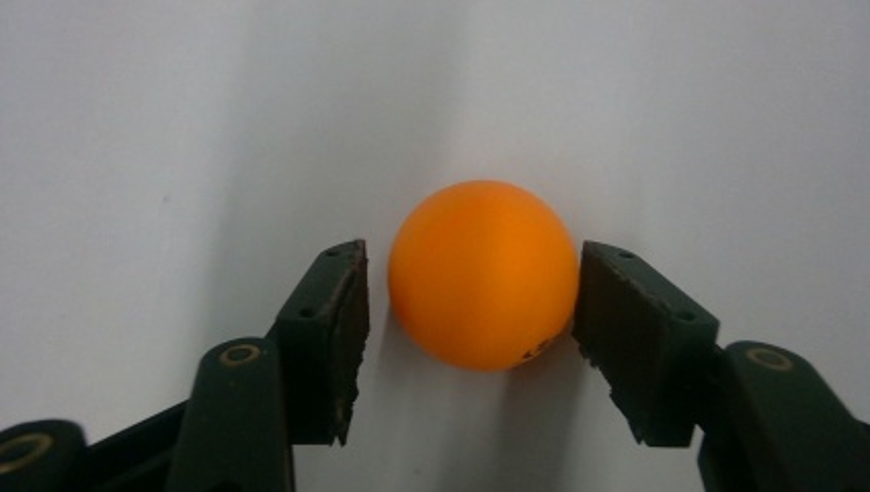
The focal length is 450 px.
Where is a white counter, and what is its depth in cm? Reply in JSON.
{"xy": [154, 124], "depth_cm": 13.9}
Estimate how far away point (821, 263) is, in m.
0.108
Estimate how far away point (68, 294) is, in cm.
13.8
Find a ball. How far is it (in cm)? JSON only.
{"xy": [483, 275], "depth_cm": 7.5}
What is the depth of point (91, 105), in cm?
14.4
